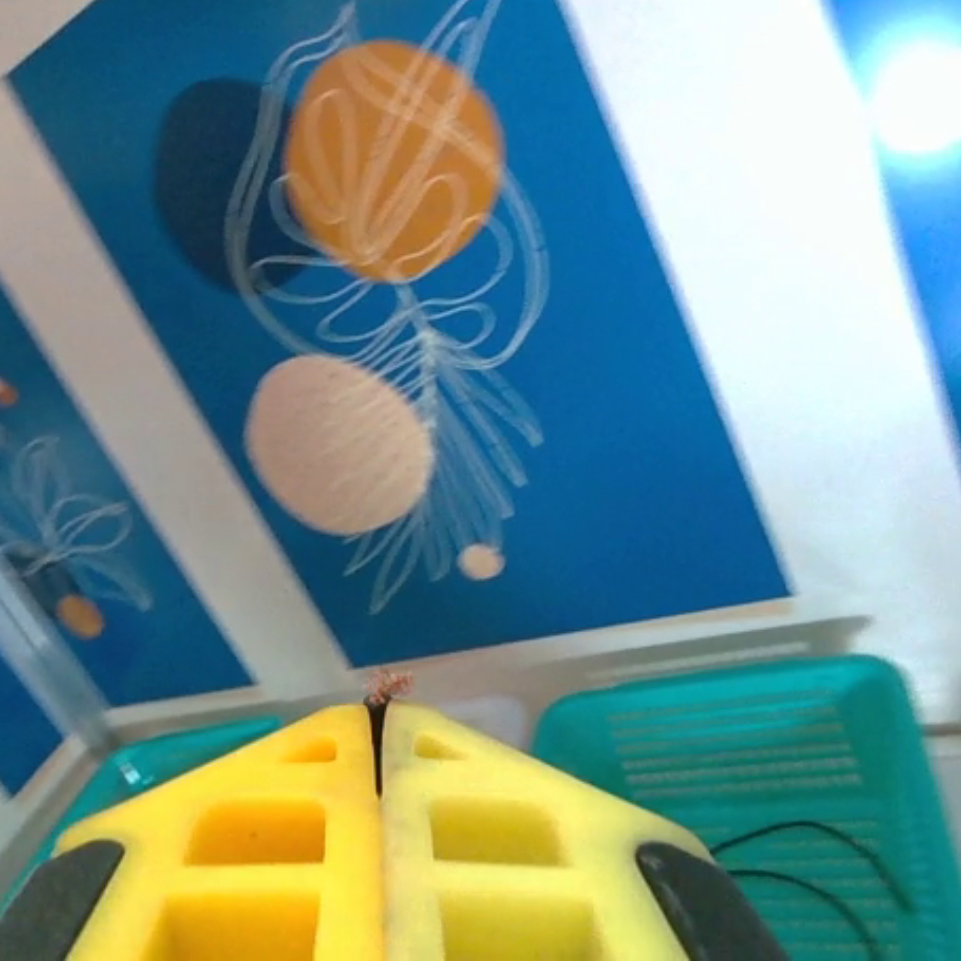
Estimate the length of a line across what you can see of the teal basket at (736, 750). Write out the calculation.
Physical size ≈ 17.4 cm
Edges: (743, 868), (863, 657)
Size in the image = √((863 − 743)² + (868 − 657)²) = 243 px
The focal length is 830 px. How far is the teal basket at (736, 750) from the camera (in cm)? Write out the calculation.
Distance = focal length × physical size ÷ size in the image = 830 × 17.4 ÷ 243 = 59.4 cm
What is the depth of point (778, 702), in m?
0.597
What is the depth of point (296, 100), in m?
0.584
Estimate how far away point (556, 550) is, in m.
0.680
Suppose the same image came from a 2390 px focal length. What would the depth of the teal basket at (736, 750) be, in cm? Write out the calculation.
Distance = focal length × physical size ÷ size in the image = 2390 × 17.4 ÷ 243 = 171.1 cm
